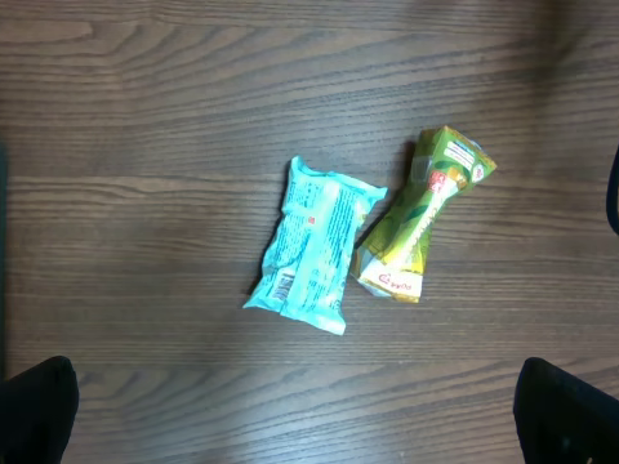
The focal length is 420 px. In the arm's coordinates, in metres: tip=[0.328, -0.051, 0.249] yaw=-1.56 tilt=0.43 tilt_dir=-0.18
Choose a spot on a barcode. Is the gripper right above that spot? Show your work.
Barcode: pixel (285, 279)
Going straight down, the gripper lands at: (261, 265)
Offset right in the image ≈ 0.019 m
Offset up in the image ≈ -0.009 m
Image right, in the arm's axes = (cos(yaw), sin(yaw)) = (cos(-1.56), sin(-1.56)) = (0.011, -1.000)
Image up, in the arm's axes = (-sin(yaw), cos(yaw)) = (1.000, 0.011)
Move = offset right × image right + offset up × image up = 0.019 × (0.011, -1.000) + (-0.009) × (1.000, 0.011) = (-0.009, -0.019) m
Target = tip + move = (0.328, -0.051) + (-0.009, -0.019) = (0.319, -0.070) m
Length of the move = √((-0.009)² + (-0.019)²) = 0.021 m
Lined up (within 0.02 m)? 0.021 ≥ 0.02, so no
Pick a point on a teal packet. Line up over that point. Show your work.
Teal packet: pixel (329, 201)
Going straight down, the gripper lands at: (261, 265)
Offset right in the image ≈ 0.052 m
Offset up in the image ≈ 0.051 m
Image right, in the arm's axes = (cos(yaw), sin(yaw)) = (cos(-1.56), sin(-1.56)) = (0.011, -1.000)
Image up, in the arm's axes = (-sin(yaw), cos(yaw)) = (1.000, 0.011)
Move = offset right × image right + offset up × image up = 0.052 × (0.011, -1.000) + 0.051 × (1.000, 0.011) = (0.052, -0.051) m
Target = tip + move = (0.328, -0.051) + (0.052, -0.051) = (0.380, -0.102) m
Length of the move = √(0.052² + (-0.051)²) = 0.073 m
Lined up already (within 0.02 m)? 0.073 ≥ 0.02, so no
